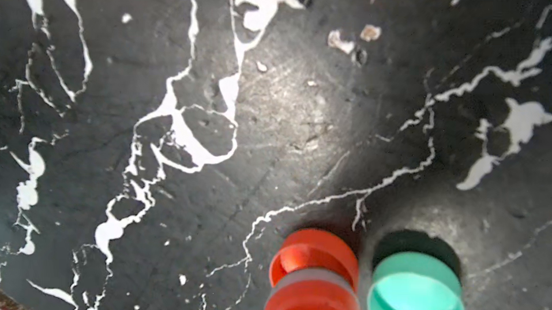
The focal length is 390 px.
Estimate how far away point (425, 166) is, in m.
0.099
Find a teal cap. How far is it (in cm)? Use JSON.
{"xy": [414, 302], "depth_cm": 11.2}
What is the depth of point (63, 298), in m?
0.161
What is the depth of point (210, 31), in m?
0.099
